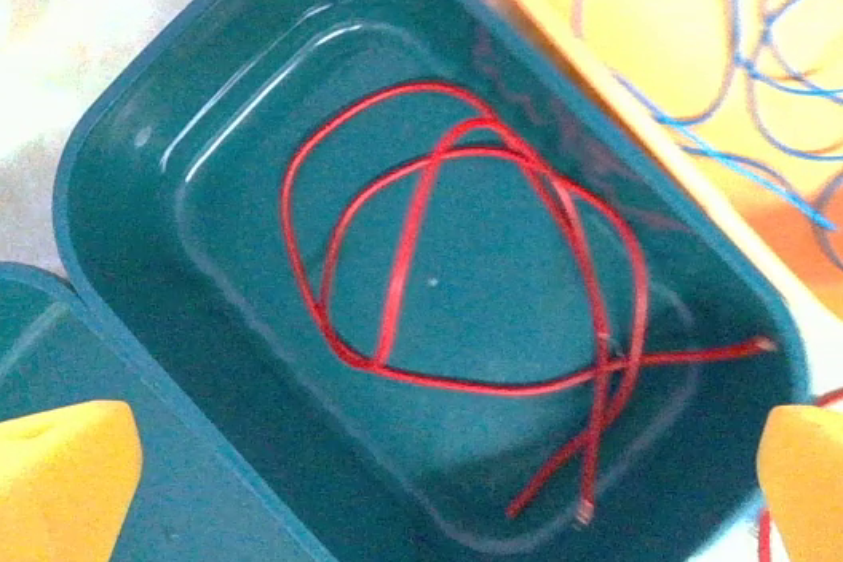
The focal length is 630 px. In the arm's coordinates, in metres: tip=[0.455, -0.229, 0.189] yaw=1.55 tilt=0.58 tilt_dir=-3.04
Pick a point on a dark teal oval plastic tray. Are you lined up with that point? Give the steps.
Dark teal oval plastic tray: pixel (399, 473)
Where the gripper would land: (480, 297)
Gap right in the picture ≈ -0.032 m
Gap up in the picture ≈ -0.074 m
Picture right, in the arm's axes = (cos(yaw), sin(yaw)) = (cos(1.55), sin(1.55)) = (0.021, 1.000)
Picture up, in the arm's axes = (-sin(yaw), cos(yaw)) = (-1.000, 0.021)
Move = gap right × picture right + gap up × picture up = -0.032 × (0.021, 1.000) + (-0.074) × (-1.000, 0.021) = (0.073, -0.034) m
Goal = tip + move = (0.455, -0.229) + (0.073, -0.034) = (0.528, -0.263) m
Length of the move = √(0.073² + (-0.034)²) = 0.081 m
Lined up (within 0.02 m)? 0.081 ≥ 0.02, so no
